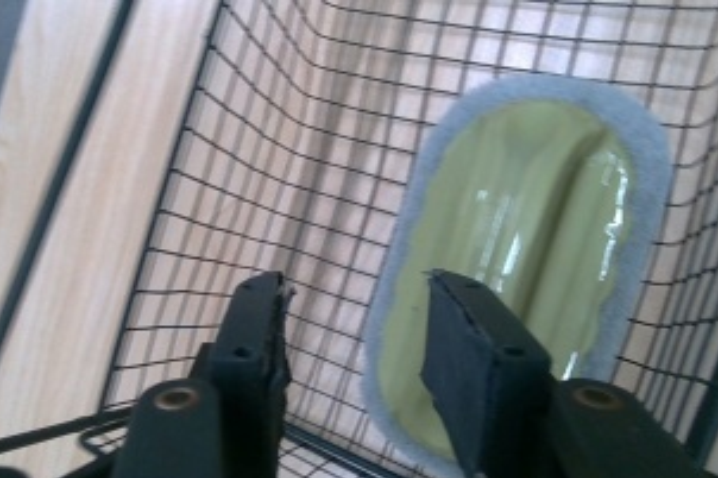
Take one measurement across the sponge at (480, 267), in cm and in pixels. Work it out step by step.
True size ≈ 7.8 cm
Edge pixels: (393, 240), (631, 316)
Apparent size = sqrt((631 - 393)^2 + (316 - 240)^2) = 250 px
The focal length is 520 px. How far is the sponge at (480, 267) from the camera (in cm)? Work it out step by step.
Depth = focal length * true size / apparent size = 520 * 7.8 / 250 = 16.2 cm
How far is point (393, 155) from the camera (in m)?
0.210
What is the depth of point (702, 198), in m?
0.167
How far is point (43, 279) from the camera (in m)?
0.287
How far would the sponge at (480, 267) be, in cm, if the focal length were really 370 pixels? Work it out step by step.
Depth = focal length * true size / apparent size = 370 * 7.8 / 250 = 11.5 cm
